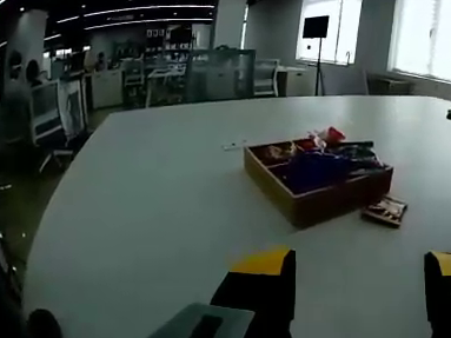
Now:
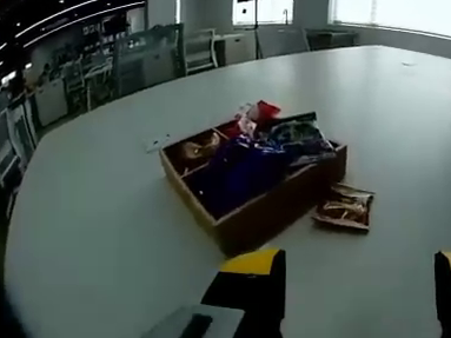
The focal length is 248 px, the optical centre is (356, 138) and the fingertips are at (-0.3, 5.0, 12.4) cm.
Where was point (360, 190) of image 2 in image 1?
[397, 201]
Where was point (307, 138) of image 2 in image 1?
[365, 158]
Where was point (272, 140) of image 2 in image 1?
[340, 154]
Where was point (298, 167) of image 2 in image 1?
[356, 175]
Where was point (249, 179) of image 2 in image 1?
[321, 175]
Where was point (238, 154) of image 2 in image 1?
[314, 158]
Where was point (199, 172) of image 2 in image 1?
[282, 166]
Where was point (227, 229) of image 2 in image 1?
[301, 204]
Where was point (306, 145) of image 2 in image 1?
[364, 162]
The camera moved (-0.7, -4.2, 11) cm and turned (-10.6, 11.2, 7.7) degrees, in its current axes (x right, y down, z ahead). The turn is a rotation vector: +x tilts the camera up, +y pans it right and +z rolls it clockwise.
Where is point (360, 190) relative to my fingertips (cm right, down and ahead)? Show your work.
In image 1: (397, 201)
Lens distortion: small
Corrected for the turn = (397, 201) rotated by (10.6, -11.2, -7.7) degrees = (352, 151)
Parallax in y = 151 - 190 = -39 px
Pixels from centre = 151 - 138 = 13 px
Depth = (focal length * move down - pixels from centre * move ahead) / parallax = (248 * (-4.2) - 13 * 11) / (-39) = (-1041.6 - 143) / (-39) = -1184.6 / (-39) = 30.4 cm
Right of the camera = (x - centre x) * depth / focal length = (360 - 356) * 30.4 / 248 = 0.5 cm
Down from the camera = (y - centre y) * depth / focal length = (190 - 138) * 30.4 / 248 = 6.4 cm
Offset = (right, down, depth) - fingertips = (0.5, 6.4, 30.4) - (-0.3, 5.0, 12.4) = (0.8, 1.4, 18.0) cm
Between the fingers? no
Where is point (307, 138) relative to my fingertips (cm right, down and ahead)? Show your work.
In image 1: (365, 158)
Lens distortion: small
Corrected for the turn = (365, 158) rotated by (10.6, -11.2, -7.7) degrees = (316, 114)
Parallax in y = 114 - 138 = -24 px
Pixels from centre = 114 - 138 = -24 px
Depth = (focal length * move down - pixels from centre * move ahead) / parallax = (248 * (-4.2) - (-24) * 11) / (-24) = (-1041.6 - (-264)) / (-24) = -777.6 / (-24) = 32.4 cm
Right of the camera = (x - centre x) * depth / focal length = (307 - 356) * 32.4 / 248 = -6.4 cm
Down from the camera = (y - centre y) * depth / focal length = (138 - 138) * 32.4 / 248 = 0.0 cm
Offset = (right, down, depth) - fingertips = (-6.4, 0.0, 32.4) - (-0.3, 5.0, 12.4) = (-6.1, -5.0, 20.0) cm
Between the fingers? no
